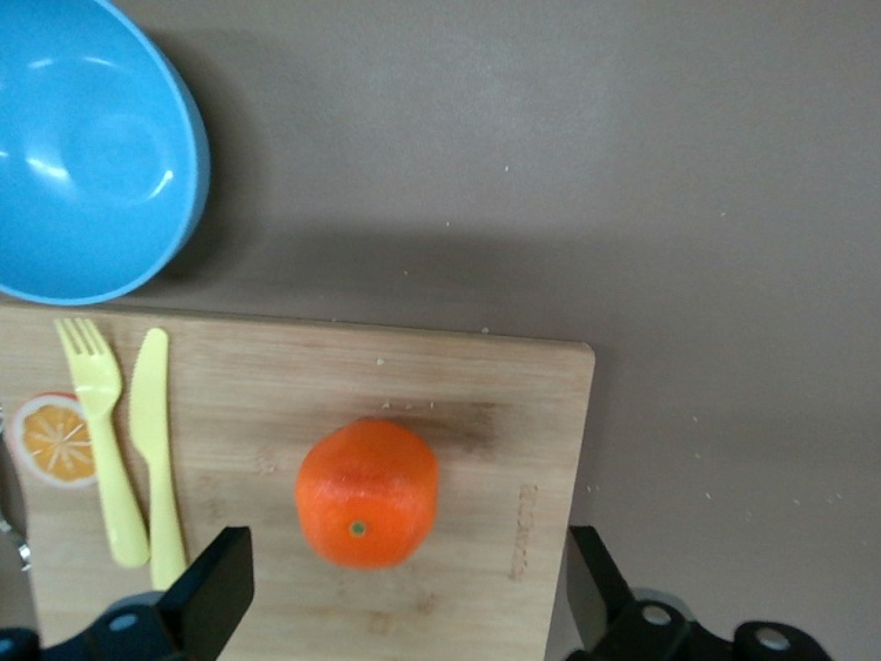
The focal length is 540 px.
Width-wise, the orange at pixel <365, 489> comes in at 70 millimeters.
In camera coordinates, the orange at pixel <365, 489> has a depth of 249 millimeters.
